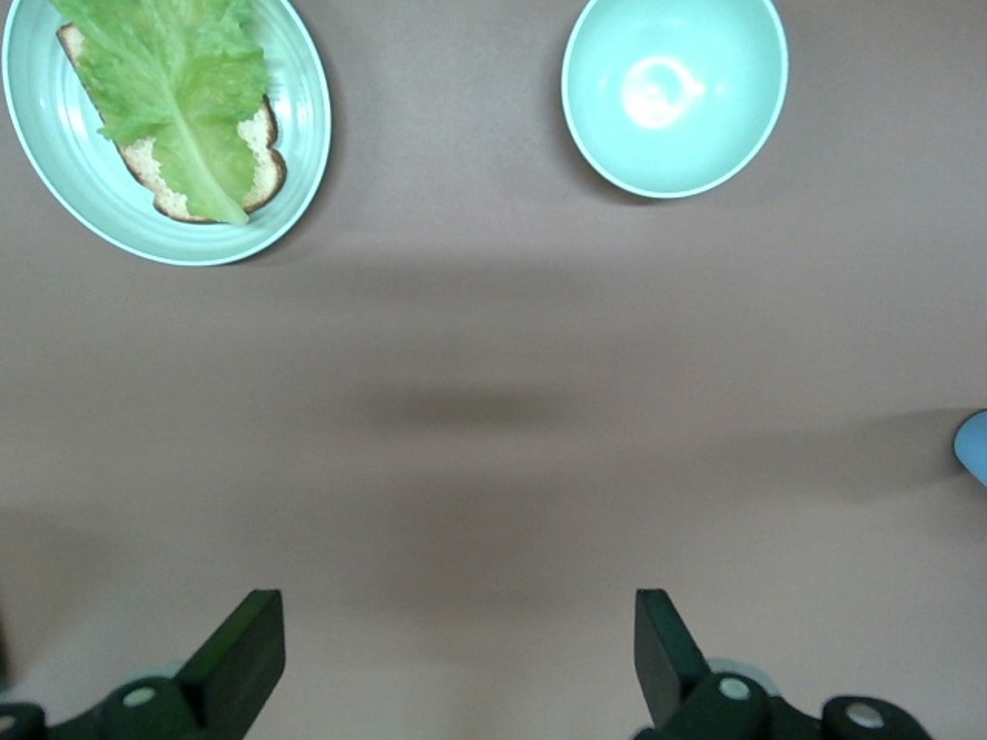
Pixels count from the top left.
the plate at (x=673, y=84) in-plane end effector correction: 12.6 cm to the right / 23.6 cm up.
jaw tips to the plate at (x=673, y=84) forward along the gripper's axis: 25.3 cm.
